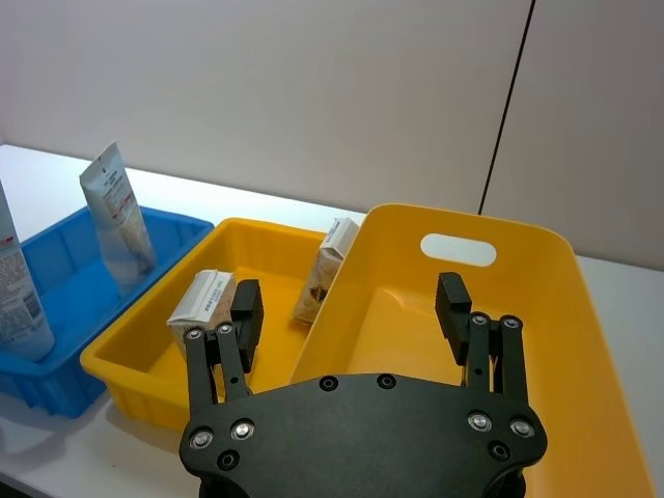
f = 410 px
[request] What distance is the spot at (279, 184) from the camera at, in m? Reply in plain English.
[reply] 0.672 meters or so.
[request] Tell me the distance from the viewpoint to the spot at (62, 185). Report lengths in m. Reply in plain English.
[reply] Roughly 0.695 meters from the viewpoint.
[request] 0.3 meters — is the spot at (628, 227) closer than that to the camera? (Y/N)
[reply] N.
